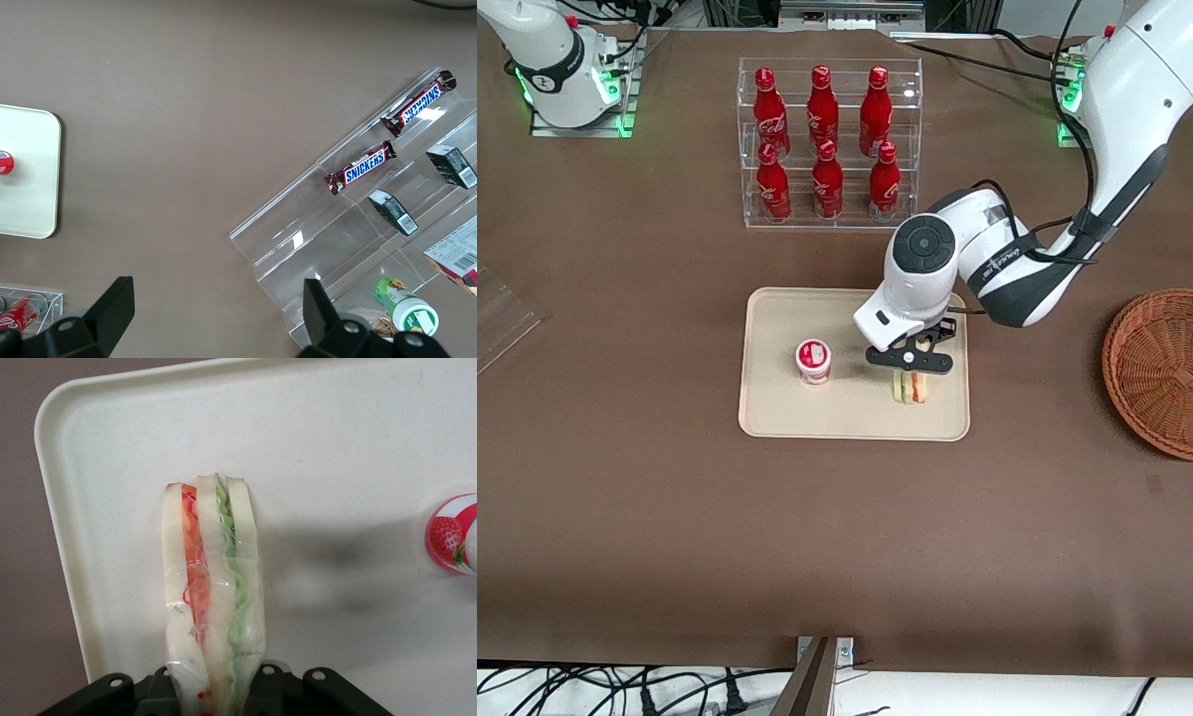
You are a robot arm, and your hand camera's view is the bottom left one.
A straight line from the sandwich at (216, 690) to the tray at (335, 447) would be 15 centimeters long.
A straight line from the point at (117, 563) to the point at (412, 609) would be 20 centimeters long.
A straight line from the point at (110, 699) to the point at (305, 627) would be 13 centimeters long.
A straight line from the point at (398, 585) to the point at (214, 577) would be 13 centimeters long.
Of the tray at (335, 447) and the sandwich at (216, 690), the one farther from the camera is the tray.
Between the point at (398, 585) and the point at (214, 577), the one more in the foreground is the point at (214, 577).
The camera sees the point at (110, 699) at a depth of 10 centimeters.
